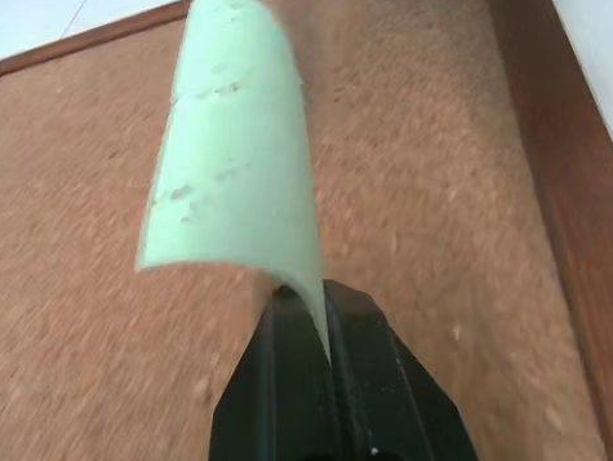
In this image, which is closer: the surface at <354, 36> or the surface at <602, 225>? The surface at <602, 225>.
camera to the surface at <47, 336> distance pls 141 mm.
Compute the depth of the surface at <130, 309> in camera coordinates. 137 mm.
